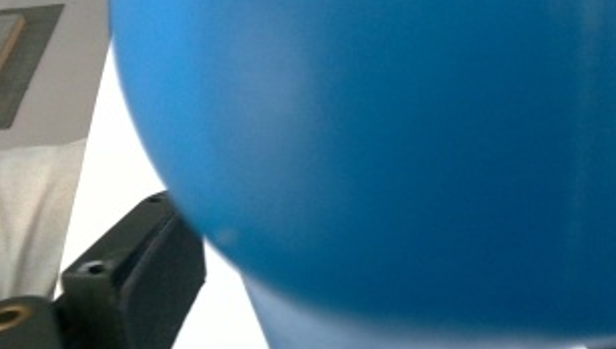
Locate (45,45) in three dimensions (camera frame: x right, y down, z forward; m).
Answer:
(-0.810, -0.400, 1.385)

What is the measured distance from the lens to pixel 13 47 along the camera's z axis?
54.79 inches

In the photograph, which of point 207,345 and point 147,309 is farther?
point 207,345

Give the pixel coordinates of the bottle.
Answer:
(424, 125)

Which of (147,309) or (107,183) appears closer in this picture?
(147,309)

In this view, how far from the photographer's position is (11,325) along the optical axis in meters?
0.063

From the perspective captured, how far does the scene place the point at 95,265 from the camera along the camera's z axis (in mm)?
68

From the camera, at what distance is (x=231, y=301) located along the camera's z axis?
0.185 meters

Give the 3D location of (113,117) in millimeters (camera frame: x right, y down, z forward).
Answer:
(-113, -33, 260)

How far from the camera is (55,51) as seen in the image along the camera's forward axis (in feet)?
4.487

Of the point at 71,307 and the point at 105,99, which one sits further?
the point at 105,99

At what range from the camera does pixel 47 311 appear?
65mm

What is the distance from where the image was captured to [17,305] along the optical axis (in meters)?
0.067

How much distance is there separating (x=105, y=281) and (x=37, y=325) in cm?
1.0

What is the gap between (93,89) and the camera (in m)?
1.249
